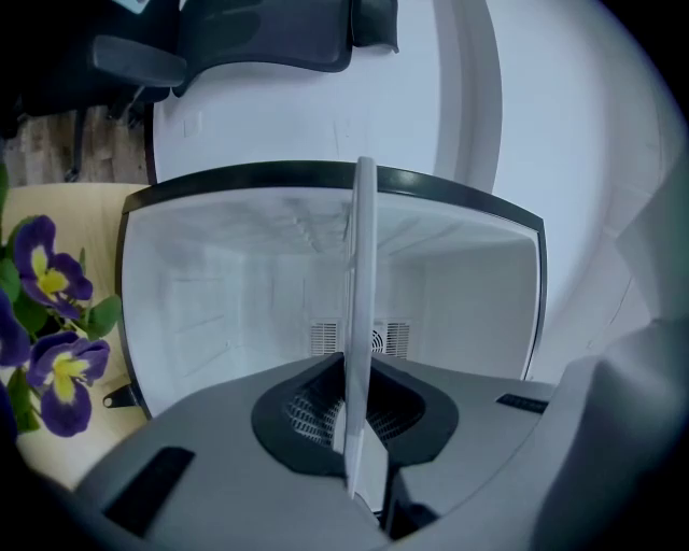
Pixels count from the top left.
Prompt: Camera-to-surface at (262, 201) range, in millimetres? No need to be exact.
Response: 94 mm

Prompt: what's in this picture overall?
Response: A fisheye gripper view of an open white-lined container with a dark rim and a white upright panel in the middle, with purple and yellow flowers on the left and a dark chair at the top.

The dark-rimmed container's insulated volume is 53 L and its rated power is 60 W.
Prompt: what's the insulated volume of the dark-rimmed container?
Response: 53 L

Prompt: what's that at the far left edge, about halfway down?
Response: purple and yellow flowers

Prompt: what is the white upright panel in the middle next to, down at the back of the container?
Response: The white panel is next to slotted vents.

